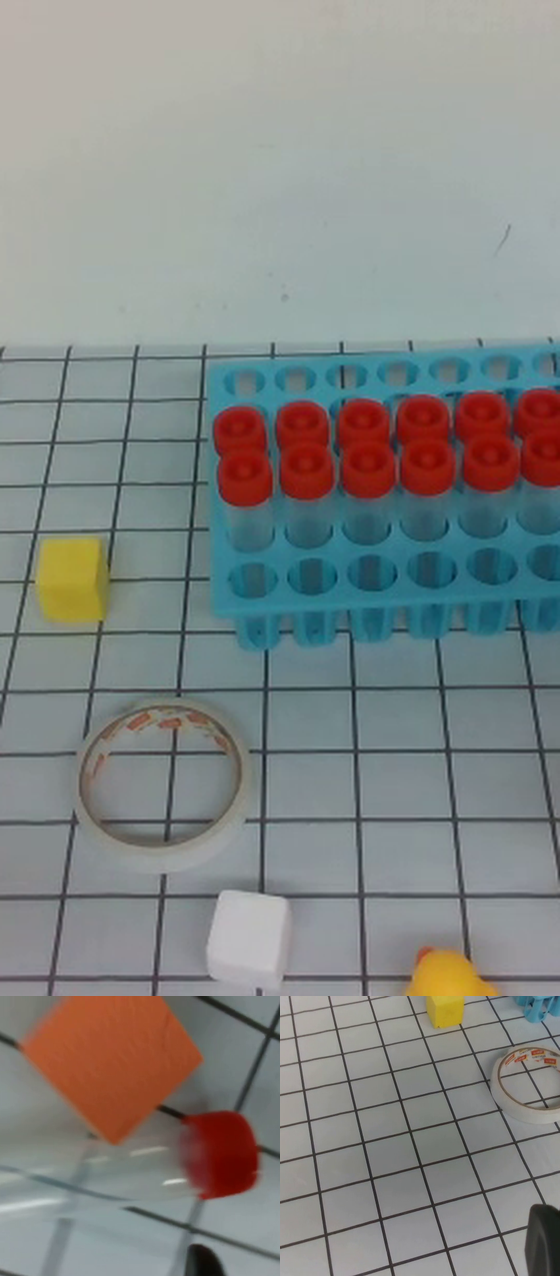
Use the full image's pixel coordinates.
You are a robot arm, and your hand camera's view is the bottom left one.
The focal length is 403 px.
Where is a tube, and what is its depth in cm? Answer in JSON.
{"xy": [81, 1176], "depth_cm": 15.9}
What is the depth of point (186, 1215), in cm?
16.4
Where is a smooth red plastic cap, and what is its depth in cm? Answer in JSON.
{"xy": [220, 1153], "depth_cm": 15.0}
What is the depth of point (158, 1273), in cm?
16.6
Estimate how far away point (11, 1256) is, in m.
0.159
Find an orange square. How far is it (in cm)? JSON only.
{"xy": [109, 1056], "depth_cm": 13.3}
